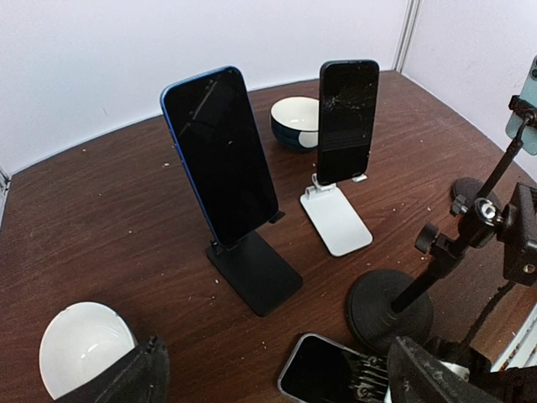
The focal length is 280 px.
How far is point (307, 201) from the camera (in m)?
0.408
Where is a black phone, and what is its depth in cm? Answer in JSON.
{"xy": [323, 371], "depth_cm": 26.1}
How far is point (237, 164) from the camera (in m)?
0.233
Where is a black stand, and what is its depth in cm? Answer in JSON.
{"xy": [262, 277], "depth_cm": 33.1}
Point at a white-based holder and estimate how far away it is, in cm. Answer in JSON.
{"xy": [344, 232], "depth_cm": 37.5}
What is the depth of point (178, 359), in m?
0.268
